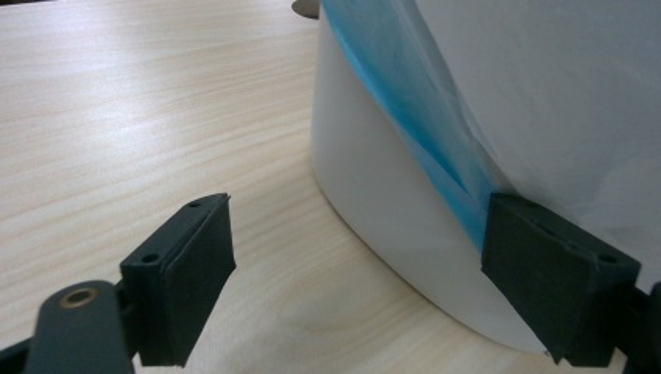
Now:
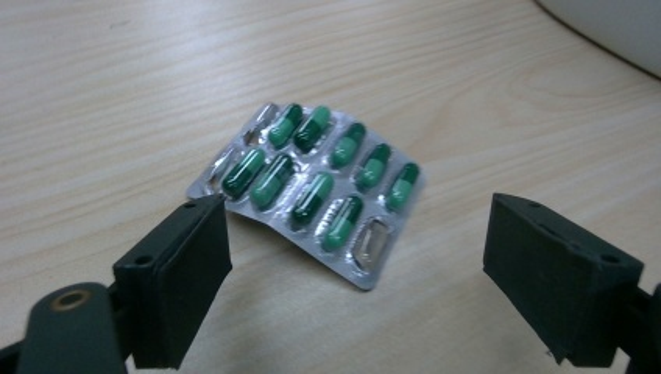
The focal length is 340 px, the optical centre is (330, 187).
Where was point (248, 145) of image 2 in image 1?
out of view
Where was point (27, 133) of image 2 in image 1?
out of view
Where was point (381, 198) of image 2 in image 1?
out of view
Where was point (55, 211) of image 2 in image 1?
out of view
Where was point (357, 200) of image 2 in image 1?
out of view
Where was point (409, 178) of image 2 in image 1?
out of view
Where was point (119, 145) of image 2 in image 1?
out of view
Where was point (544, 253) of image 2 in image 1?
on the gripper
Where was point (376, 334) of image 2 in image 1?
out of view
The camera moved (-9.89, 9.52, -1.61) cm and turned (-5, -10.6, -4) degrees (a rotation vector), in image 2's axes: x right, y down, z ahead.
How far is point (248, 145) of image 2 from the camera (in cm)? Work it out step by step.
In image 1: out of view, so can't triangulate
Depth by eye ≈ 13.3 cm
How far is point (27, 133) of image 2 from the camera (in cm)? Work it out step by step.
In image 1: out of view, so can't triangulate
Depth by eye ≈ 14.8 cm
